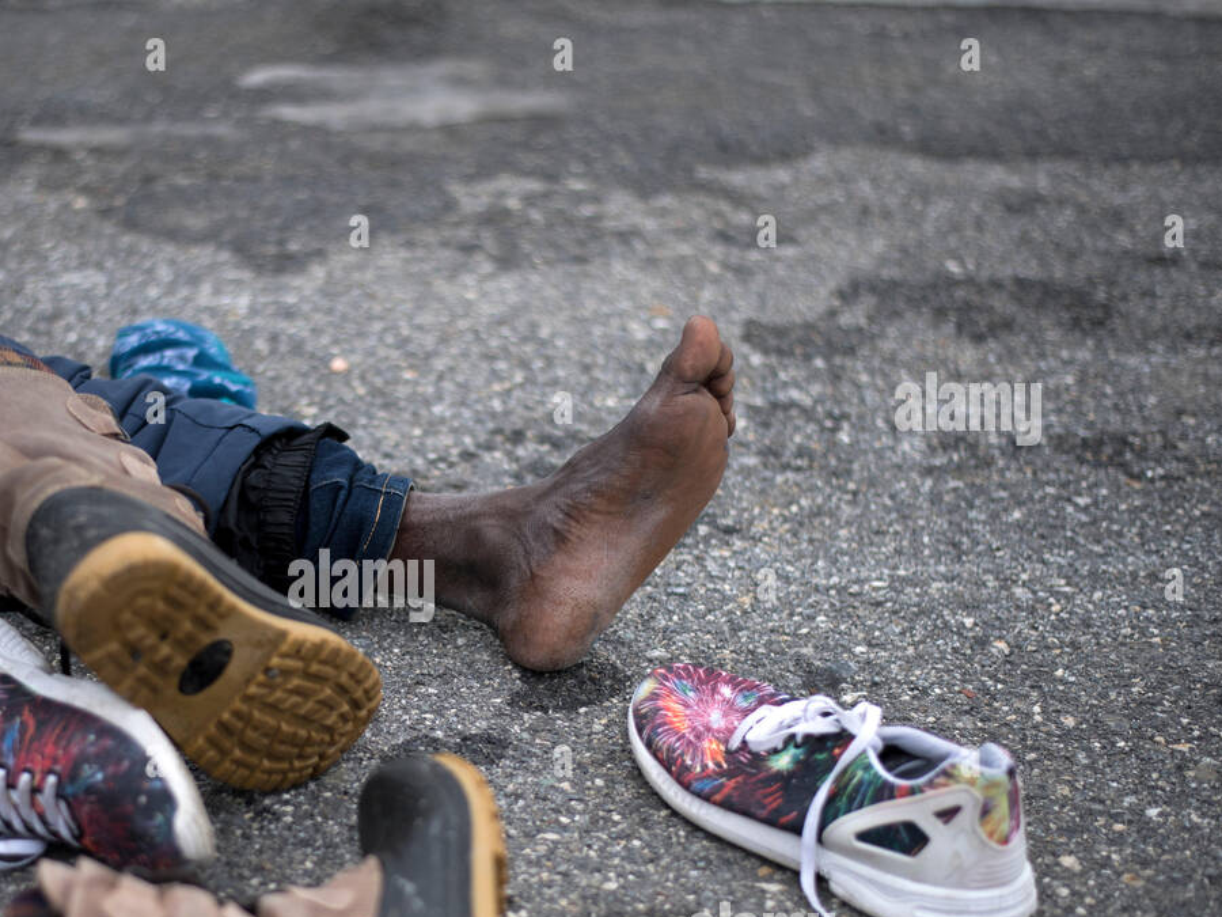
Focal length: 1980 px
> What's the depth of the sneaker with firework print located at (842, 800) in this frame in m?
~1.3 meters
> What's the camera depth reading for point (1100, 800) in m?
~1.4 meters
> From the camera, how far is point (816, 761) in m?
~1.3 meters
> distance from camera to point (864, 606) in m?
~1.7 meters
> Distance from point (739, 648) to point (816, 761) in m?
~0.3 meters
